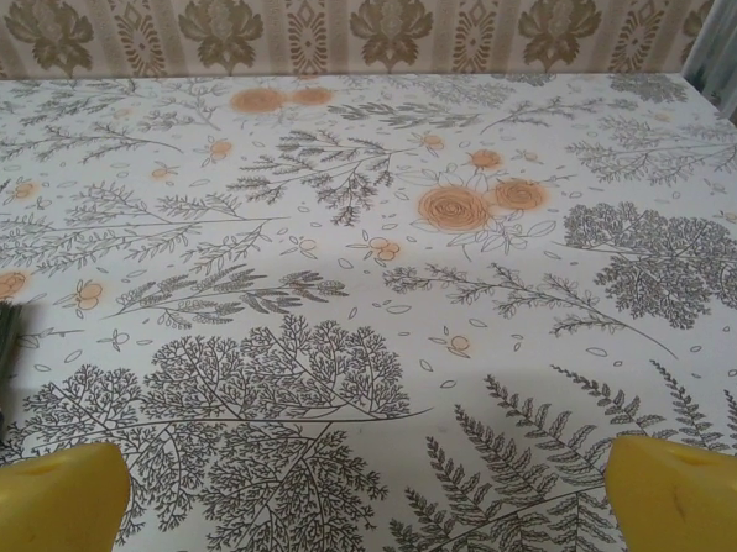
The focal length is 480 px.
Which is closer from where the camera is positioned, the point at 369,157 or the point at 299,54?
the point at 369,157

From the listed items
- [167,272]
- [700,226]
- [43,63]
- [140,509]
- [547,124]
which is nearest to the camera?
[140,509]

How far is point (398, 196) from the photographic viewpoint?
280 mm

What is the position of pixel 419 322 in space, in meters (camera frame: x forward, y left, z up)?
(0.218, -0.023, -0.021)

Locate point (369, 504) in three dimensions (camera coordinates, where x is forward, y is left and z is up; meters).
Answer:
(0.164, 0.000, -0.078)

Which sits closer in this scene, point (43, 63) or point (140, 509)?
point (140, 509)

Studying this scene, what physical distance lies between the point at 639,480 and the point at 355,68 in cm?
41.1

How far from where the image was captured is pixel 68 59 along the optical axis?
411 mm

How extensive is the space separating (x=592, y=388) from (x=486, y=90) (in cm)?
25.7

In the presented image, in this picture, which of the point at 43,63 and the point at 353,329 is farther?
the point at 43,63

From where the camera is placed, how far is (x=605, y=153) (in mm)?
314

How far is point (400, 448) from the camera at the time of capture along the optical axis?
0.583 ft

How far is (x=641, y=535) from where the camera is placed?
8.4 cm

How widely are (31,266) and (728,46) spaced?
53.0cm

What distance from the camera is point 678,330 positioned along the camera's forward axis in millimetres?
216

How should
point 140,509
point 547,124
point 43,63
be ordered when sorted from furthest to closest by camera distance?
point 43,63 > point 547,124 > point 140,509

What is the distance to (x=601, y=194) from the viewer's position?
284 millimetres

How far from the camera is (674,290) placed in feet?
0.763

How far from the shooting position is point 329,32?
405 mm

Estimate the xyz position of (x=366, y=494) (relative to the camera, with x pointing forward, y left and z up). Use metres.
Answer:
(0.166, 0.001, -0.076)

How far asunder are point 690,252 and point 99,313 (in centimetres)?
29.5

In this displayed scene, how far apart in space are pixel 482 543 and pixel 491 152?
0.765ft

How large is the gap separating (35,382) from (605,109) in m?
0.386
